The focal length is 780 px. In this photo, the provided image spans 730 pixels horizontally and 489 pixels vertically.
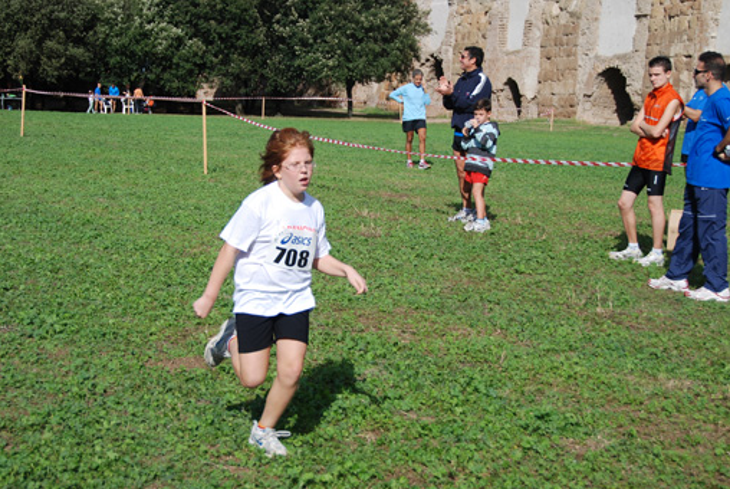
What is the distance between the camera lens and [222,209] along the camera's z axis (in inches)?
417

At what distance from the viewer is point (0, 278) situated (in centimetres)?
690

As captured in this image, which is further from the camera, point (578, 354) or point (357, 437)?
point (578, 354)

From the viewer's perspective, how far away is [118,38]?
4179 cm

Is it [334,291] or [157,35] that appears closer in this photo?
[334,291]

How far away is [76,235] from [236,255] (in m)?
5.28

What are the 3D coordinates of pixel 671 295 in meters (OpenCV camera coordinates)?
(2.88, 0.48, 7.42)

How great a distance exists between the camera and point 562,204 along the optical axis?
1235 cm

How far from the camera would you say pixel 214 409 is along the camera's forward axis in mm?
4591

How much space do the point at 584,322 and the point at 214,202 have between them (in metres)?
6.19

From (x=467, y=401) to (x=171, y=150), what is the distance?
14.3m

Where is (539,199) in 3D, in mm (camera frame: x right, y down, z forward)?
(2851, -741, 12827)

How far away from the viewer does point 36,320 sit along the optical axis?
19.2 ft

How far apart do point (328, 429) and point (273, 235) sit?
1193mm

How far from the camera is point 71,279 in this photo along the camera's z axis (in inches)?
275

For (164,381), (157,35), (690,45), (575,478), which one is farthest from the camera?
(157,35)

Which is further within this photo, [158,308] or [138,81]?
[138,81]

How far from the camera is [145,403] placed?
4611 millimetres

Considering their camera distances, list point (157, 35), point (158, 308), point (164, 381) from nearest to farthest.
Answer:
point (164, 381), point (158, 308), point (157, 35)

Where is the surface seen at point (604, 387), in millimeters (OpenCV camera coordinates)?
(1572, 939, 5192)

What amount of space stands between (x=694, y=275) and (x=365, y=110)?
4425 centimetres

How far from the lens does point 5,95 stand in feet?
132

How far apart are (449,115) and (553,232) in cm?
3500
